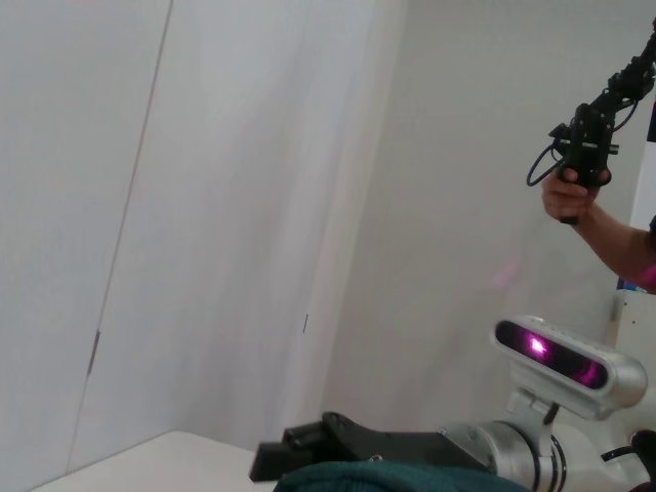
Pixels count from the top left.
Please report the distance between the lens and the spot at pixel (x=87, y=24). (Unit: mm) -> 487 mm.
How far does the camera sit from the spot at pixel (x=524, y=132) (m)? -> 1.474 m.
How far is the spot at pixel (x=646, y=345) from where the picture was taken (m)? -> 1.358 m.
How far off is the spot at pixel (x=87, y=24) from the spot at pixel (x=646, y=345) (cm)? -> 129.6 cm.
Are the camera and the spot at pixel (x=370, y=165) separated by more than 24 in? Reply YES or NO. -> YES.
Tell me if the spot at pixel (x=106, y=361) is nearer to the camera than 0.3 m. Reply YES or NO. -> NO.
